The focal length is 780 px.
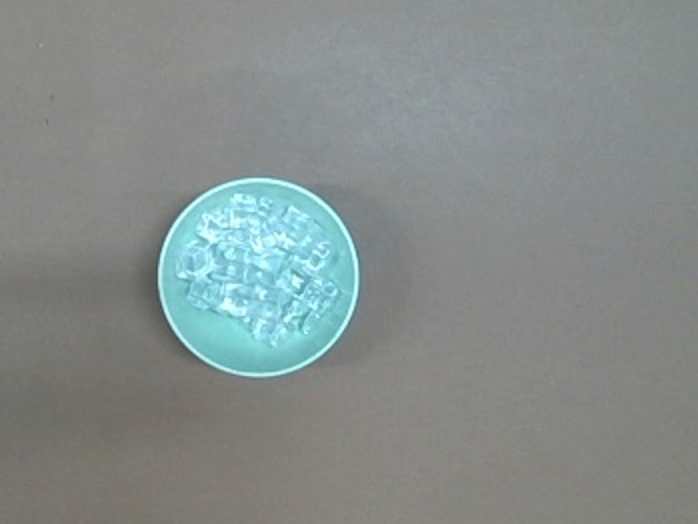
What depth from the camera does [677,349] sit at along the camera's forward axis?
60.4cm

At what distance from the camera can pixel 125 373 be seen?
56.5 cm

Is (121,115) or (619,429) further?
(619,429)

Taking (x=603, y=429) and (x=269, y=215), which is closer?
(x=269, y=215)

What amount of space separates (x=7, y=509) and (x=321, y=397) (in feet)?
0.855

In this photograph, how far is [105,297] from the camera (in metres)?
0.556

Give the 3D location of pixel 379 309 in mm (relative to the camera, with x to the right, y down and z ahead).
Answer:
(21, 35, 578)

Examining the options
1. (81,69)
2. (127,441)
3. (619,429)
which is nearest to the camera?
(81,69)

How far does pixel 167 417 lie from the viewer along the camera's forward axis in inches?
22.51

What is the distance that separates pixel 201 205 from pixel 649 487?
404 millimetres

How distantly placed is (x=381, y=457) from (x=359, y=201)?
0.195 metres

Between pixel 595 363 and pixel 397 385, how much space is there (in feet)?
0.487

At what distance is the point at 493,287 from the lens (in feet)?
1.918

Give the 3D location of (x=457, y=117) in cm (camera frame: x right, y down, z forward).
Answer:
(7.5, -10.2, 56.7)

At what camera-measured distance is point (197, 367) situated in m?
0.569

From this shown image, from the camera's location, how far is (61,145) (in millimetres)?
541

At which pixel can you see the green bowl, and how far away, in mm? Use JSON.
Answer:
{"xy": [259, 283], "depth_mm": 544}

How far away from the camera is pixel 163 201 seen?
1.813 ft
